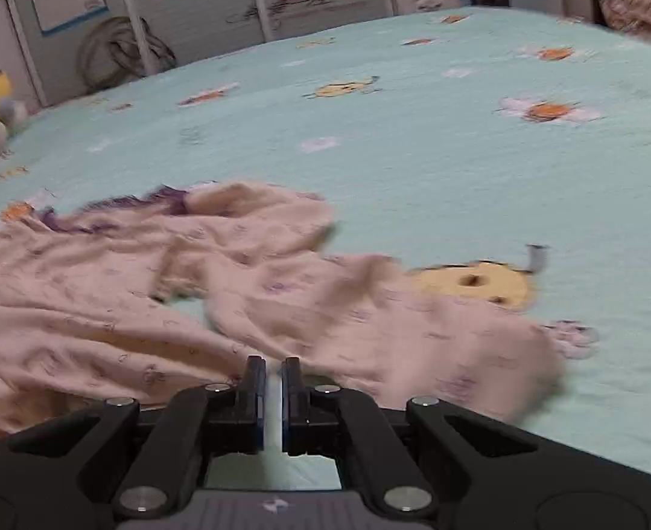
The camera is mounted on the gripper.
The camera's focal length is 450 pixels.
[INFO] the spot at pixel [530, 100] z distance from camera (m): 0.573
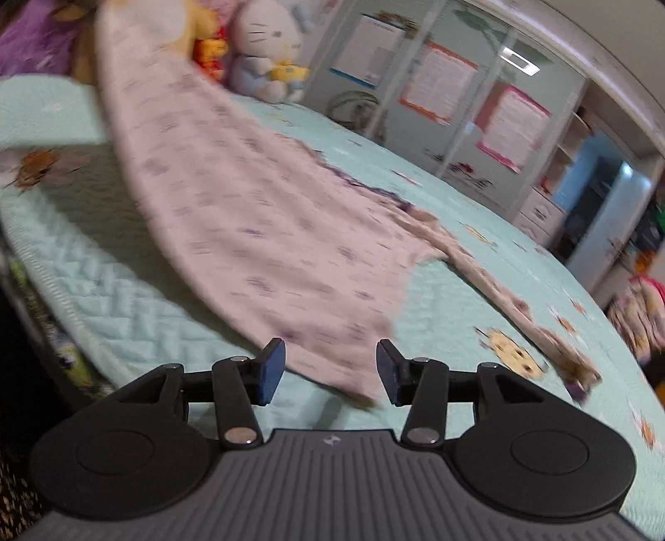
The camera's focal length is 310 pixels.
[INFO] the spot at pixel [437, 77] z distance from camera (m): 2.060
